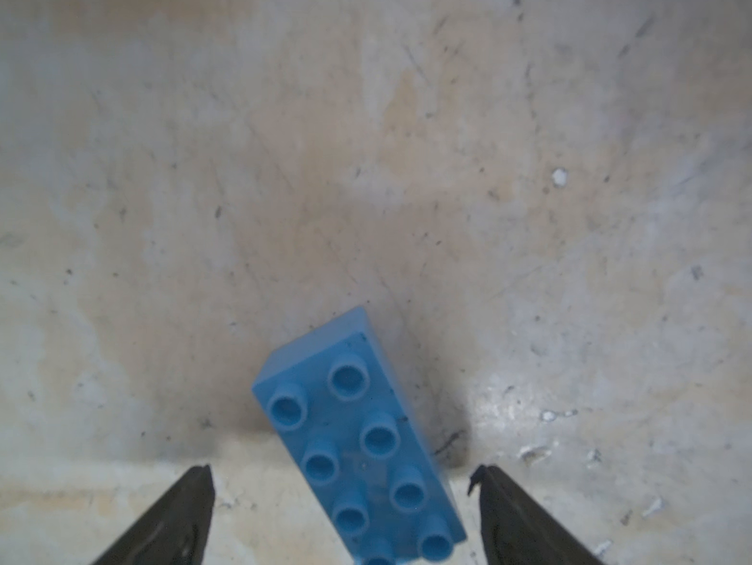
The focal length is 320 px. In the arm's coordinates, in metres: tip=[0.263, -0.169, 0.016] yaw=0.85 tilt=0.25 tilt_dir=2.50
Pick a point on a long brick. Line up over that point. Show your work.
Long brick: pixel (360, 453)
Spot straight below the gripper: (332, 472)
Error right in the picture ≈ 0.007 m
Error up in the picture ≈ 0.017 m
Picture right, in the arm's axes = (cos(yaw), sin(yaw)) = (cos(0.85), sin(0.85)) = (0.660, 0.751)
Picture up, in the arm's axes = (-sin(yaw), cos(yaw)) = (-0.751, 0.660)
Move = error right × picture right + error up × picture up = 0.007 × (0.660, 0.751) + 0.017 × (-0.751, 0.660) = (-0.008, 0.016) m
New position = tip + move = (0.263, -0.169) + (-0.008, 0.016) = (0.255, -0.153) m
Length of the move = √((-0.008)² + 0.016²) = 0.018 m
Already lined up (within 0.02 m)? 0.018 < 0.02, so yes
